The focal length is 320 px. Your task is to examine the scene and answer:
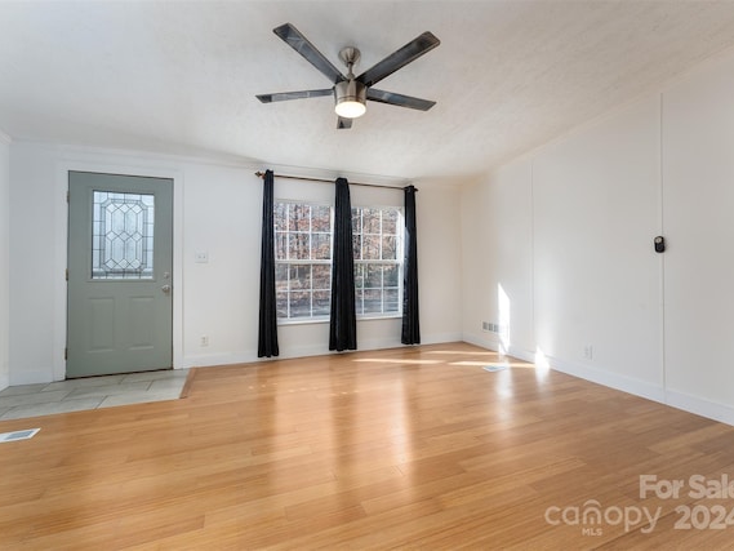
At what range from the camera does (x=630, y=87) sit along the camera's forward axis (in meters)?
2.68

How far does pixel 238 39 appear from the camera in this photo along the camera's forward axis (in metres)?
1.99

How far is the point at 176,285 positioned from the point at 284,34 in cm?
312

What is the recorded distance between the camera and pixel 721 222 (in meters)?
2.40

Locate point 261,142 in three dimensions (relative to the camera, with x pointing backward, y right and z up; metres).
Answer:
(-3.46, -1.15, 1.44)

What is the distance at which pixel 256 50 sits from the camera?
2.09 meters

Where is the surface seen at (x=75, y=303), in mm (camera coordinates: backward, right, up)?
(-3427, -3169, -309)

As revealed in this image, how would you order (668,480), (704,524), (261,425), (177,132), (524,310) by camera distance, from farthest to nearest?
1. (524,310)
2. (177,132)
3. (261,425)
4. (668,480)
5. (704,524)

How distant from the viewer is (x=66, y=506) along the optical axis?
1520 millimetres

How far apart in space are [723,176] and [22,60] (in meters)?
4.92

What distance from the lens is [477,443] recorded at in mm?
2120

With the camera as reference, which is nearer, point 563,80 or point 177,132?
point 563,80

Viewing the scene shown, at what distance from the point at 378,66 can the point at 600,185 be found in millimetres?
2597

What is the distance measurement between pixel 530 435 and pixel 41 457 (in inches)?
123

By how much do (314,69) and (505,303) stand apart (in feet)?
12.0

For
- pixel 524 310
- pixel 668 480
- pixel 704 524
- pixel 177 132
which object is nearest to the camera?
pixel 704 524

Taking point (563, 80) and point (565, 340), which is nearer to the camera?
point (563, 80)

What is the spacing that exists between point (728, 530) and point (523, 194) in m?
3.44

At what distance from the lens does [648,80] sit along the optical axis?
2.60m

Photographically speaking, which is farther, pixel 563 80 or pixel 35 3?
pixel 563 80

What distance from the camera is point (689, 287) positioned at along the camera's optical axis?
2.58m

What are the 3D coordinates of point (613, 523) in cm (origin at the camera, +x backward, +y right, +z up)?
(-146, 109, -110)

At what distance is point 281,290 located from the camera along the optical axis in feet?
14.3
